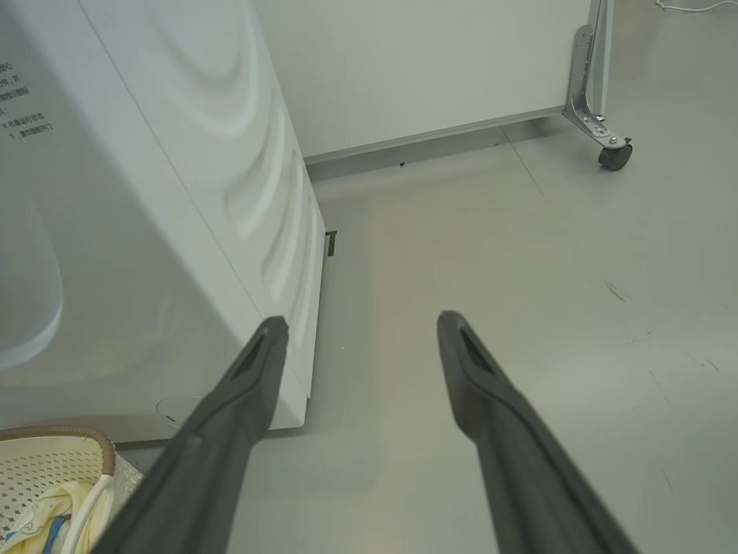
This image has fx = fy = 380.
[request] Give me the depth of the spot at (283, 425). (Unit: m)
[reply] around 0.475 m
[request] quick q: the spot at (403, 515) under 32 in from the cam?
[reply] yep
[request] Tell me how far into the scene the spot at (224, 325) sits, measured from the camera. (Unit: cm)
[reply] around 33.2 cm
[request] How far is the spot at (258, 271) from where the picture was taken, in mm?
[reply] around 410 mm
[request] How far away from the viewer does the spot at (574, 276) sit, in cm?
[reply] around 61.1 cm
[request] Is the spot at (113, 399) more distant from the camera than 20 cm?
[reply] yep
